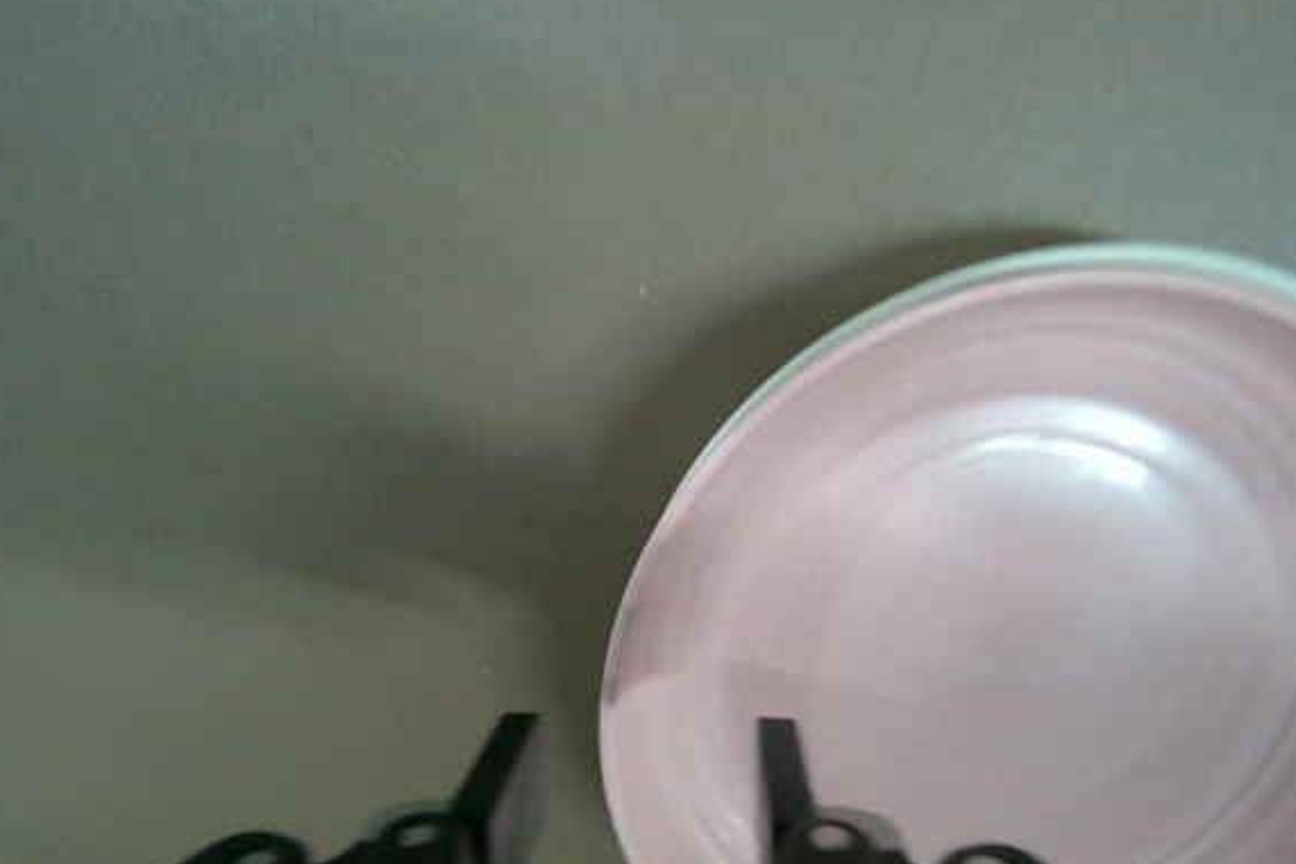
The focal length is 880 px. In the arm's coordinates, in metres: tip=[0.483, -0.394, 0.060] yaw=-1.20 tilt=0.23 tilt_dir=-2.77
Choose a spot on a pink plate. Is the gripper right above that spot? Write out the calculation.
Pink plate: at (1061, 540)
Spot straight below the gripper: (654, 700)
Gap right in the image ≈ 0.091 m
Gap up in the image ≈ 0.031 m
Image right, in the arm's axes = (cos(yaw), sin(yaw)) = (cos(-1.20), sin(-1.20)) = (0.362, -0.932)
Image up, in the arm's axes = (-sin(yaw), cos(yaw)) = (0.932, 0.362)
Move = gap right × image right + gap up × image up = 0.091 × (0.362, -0.932) + 0.031 × (0.932, 0.362) = (0.062, -0.074) m
Goal = tip + move = (0.483, -0.394) + (0.062, -0.074) = (0.545, -0.468) m
Length of the move = √(0.062² + (-0.074)²) = 0.097 m
Lined up (within 0.02 m)? 0.097 ≥ 0.02, so no
